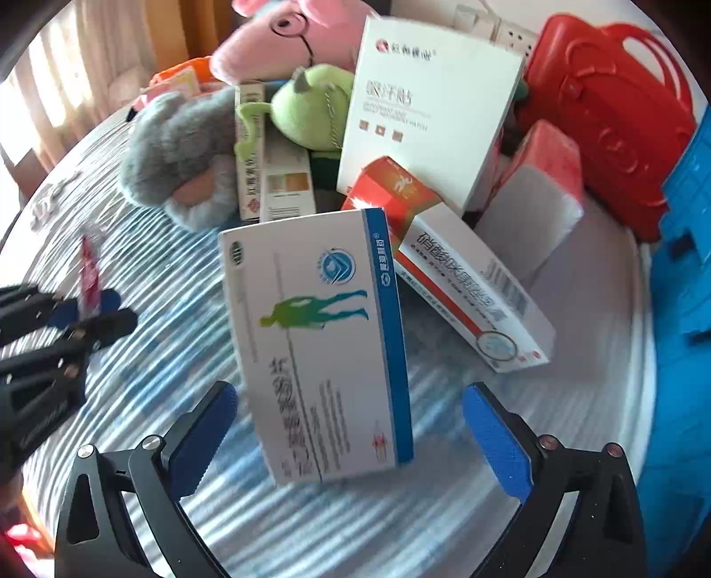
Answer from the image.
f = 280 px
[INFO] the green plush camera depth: 12.2 cm
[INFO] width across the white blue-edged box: 6.1 cm
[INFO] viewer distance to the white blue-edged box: 9.5 cm
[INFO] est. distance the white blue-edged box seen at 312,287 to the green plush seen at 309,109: 10.3 cm
